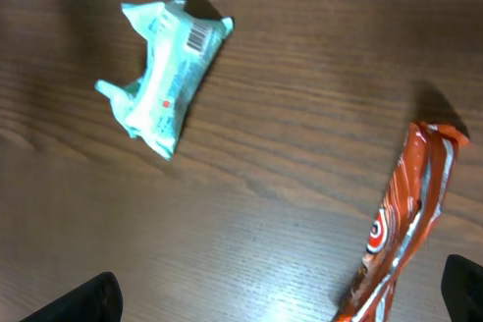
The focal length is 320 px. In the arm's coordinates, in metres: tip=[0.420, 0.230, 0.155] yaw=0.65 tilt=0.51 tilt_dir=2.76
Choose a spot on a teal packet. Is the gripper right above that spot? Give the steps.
Teal packet: at (184, 38)
Spot straight below the gripper: (330, 221)
Gap right in the image ≈ -0.104 m
Gap up in the image ≈ 0.138 m
Image right, in the arm's axes = (cos(yaw), sin(yaw)) = (cos(0.65), sin(0.65)) = (0.796, 0.605)
Image up, in the arm's axes = (-sin(yaw), cos(yaw)) = (-0.605, 0.796)
Move = gap right × image right + gap up × image up = -0.104 × (0.796, 0.605) + 0.138 × (-0.605, 0.796) = (-0.166, 0.047) m
Target = tip + move = (0.420, 0.230) + (-0.166, 0.047) = (0.254, 0.277) m
Length of the move = √((-0.166)² + 0.047²) = 0.173 m
Lined up (within 0.02 m)? 0.173 ≥ 0.02, so no
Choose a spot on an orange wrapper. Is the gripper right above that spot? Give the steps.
Orange wrapper: at (408, 212)
Spot straight below the gripper: (330, 221)
Gap right in the image ≈ 0.053 m
Gap up in the image ≈ 0.012 m
Image right, in the arm's axes = (cos(yaw), sin(yaw)) = (cos(0.65), sin(0.65)) = (0.796, 0.605)
Image up, in the arm's axes = (-sin(yaw), cos(yaw)) = (-0.605, 0.796)
Move = gap right × image right + gap up × image up = 0.053 × (0.796, 0.605) + 0.012 × (-0.605, 0.796) = (0.035, 0.042) m
Target = tip + move = (0.420, 0.230) + (0.035, 0.042) = (0.455, 0.272) m
Length of the move = √(0.035² + 0.042²) = 0.055 m
Lined up (within 0.02 m)? 0.055 ≥ 0.02, so no
